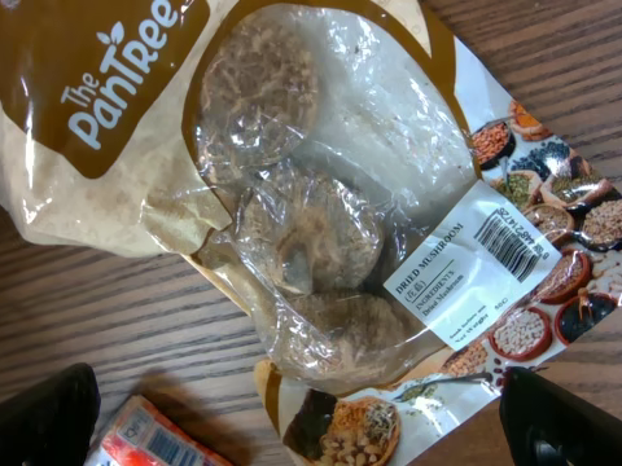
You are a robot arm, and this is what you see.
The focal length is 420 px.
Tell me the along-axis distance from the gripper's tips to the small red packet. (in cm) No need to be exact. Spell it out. Seven centimetres
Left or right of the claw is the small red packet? Left
